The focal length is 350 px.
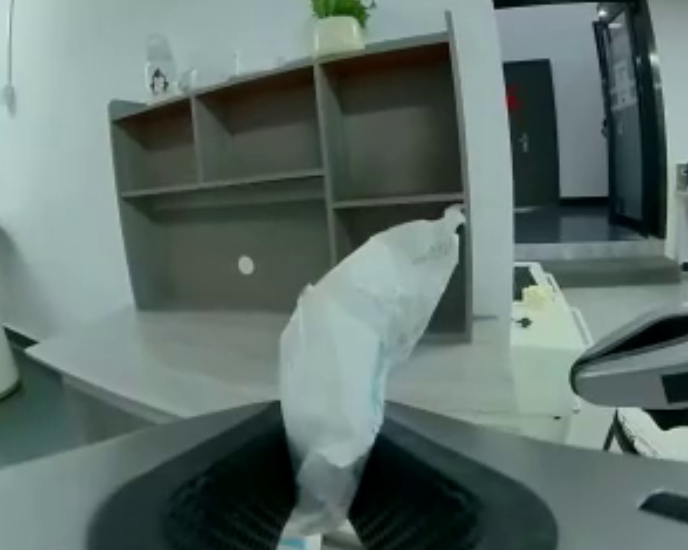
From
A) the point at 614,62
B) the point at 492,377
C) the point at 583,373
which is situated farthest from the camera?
the point at 614,62

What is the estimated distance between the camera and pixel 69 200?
1.130 metres

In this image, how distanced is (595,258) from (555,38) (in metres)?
2.272

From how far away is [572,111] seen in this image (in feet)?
10.007

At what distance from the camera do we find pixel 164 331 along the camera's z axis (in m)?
0.819

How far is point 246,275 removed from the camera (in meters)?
0.942

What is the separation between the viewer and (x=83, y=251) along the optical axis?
1.175 meters

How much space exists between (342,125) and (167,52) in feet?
1.821

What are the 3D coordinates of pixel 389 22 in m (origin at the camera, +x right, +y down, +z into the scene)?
(0.106, -0.547, 0.649)

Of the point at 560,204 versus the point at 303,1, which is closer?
the point at 303,1

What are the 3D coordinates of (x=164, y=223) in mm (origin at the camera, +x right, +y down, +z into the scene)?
(-539, -146, 979)

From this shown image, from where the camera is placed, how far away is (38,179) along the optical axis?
117.2cm

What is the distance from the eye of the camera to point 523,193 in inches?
138.79

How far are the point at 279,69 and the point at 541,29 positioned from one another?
3.749m

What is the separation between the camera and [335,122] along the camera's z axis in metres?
0.695

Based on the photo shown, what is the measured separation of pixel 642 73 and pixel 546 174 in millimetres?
1391

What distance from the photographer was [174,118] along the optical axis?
2.784 feet

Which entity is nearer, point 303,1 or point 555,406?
point 303,1

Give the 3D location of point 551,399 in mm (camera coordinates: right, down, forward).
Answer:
(653, 406, 1029)

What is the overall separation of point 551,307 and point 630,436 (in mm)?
559

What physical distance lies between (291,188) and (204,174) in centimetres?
20.8

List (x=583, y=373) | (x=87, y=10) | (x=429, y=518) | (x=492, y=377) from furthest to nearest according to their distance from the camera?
1. (x=87, y=10)
2. (x=492, y=377)
3. (x=583, y=373)
4. (x=429, y=518)

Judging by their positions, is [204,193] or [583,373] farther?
[204,193]
